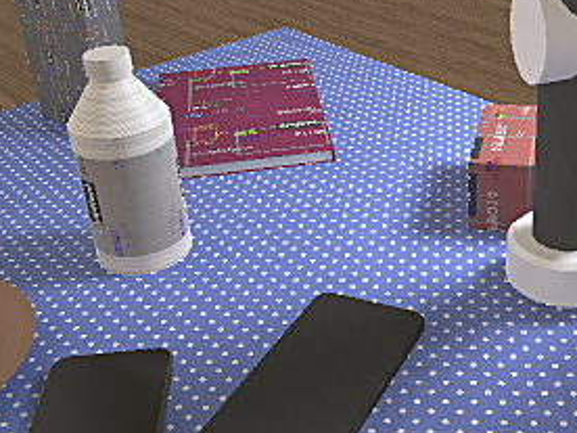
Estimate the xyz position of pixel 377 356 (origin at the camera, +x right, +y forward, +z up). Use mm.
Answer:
(53, 525, -82)

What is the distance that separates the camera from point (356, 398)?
49.6 cm

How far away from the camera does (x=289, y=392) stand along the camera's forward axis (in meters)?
0.507

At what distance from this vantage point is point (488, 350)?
0.531 metres

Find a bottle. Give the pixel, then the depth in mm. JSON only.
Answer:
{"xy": [128, 168], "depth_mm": 604}

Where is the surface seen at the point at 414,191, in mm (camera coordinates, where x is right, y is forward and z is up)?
(102, 710, 20)

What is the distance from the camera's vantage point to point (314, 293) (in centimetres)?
60.2

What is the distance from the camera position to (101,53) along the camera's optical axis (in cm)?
59.9

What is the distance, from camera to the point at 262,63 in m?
0.962

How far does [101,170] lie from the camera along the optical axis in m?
0.605

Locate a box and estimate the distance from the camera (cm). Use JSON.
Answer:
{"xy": [61, 9], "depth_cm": 81.0}

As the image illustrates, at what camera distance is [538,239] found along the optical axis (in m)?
0.562
